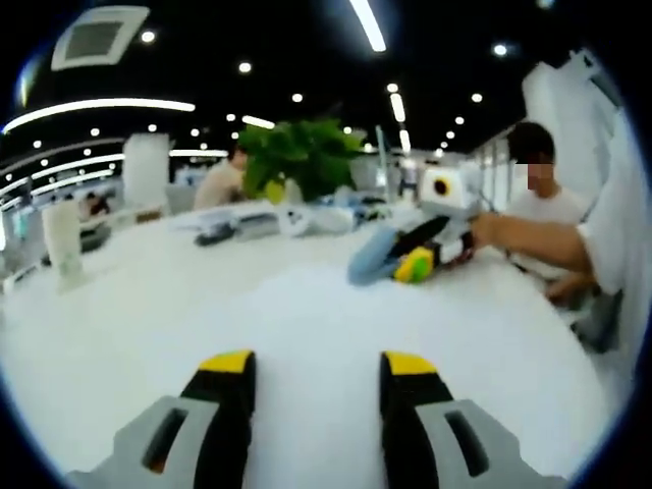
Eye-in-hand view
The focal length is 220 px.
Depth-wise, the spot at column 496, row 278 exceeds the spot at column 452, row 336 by 0.090 m.
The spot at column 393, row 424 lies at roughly 0.062 m from the camera.
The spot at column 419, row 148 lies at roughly 4.931 m from the camera.
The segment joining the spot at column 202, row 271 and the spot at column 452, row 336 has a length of 0.286 m.
